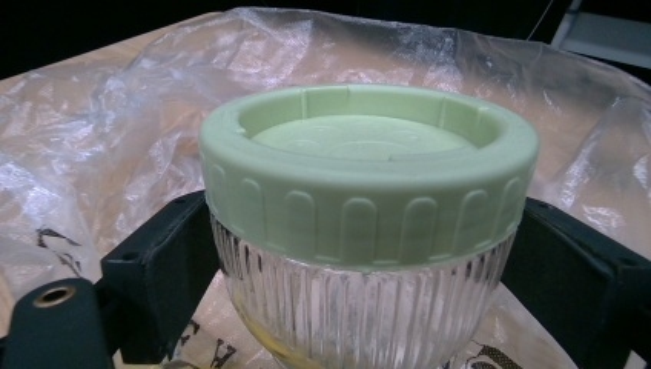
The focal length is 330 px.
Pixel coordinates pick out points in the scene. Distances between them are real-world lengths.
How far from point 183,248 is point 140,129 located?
15.9cm

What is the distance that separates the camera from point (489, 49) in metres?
0.170

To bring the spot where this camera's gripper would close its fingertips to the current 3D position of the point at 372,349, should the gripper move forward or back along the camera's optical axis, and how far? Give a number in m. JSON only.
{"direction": "back", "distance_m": 0.044}

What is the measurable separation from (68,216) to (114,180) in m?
0.040

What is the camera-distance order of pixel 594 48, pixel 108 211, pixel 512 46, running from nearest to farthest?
1. pixel 512 46
2. pixel 108 211
3. pixel 594 48

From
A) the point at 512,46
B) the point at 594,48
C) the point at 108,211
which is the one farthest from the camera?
the point at 594,48

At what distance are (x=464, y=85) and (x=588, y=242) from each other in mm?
139

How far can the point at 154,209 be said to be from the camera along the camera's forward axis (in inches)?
8.15

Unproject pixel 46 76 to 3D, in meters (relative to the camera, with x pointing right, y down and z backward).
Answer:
(-0.153, -0.059, -0.182)

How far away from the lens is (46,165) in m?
0.163

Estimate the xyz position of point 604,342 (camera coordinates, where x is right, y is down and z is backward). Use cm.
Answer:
(5.4, 3.0, -6.4)

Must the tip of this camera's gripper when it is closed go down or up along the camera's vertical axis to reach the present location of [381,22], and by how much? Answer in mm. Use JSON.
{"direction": "up", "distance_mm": 103}

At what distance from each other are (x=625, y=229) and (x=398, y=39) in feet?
0.480

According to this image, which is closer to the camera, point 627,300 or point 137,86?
point 627,300

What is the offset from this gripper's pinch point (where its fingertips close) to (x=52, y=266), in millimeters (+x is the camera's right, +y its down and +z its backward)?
(-104, 22, -4)

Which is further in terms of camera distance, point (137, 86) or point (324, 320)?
point (137, 86)

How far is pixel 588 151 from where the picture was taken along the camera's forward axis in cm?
12.1

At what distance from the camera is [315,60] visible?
21.0cm

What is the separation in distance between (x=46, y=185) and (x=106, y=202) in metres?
0.031

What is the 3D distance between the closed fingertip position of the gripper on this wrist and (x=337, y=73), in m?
0.128

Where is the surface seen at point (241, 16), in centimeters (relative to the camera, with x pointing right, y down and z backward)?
(-5.1, -10.3, -20.5)

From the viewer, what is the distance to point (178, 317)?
0.242ft

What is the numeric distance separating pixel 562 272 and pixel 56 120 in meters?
0.228

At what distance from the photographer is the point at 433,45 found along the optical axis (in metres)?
0.190

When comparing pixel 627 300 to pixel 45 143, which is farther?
pixel 45 143

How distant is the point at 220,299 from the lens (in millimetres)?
176

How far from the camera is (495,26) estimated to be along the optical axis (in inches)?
68.82
